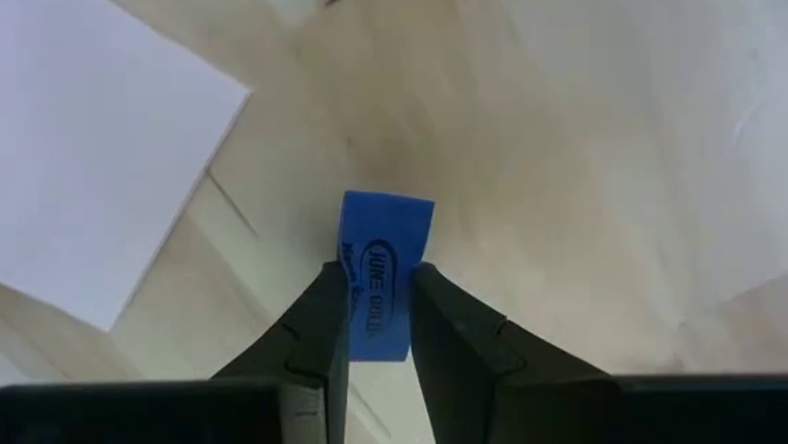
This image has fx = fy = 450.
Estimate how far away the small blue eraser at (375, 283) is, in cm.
10.9
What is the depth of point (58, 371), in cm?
12.6
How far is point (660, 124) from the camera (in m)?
0.103
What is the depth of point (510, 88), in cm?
10.0
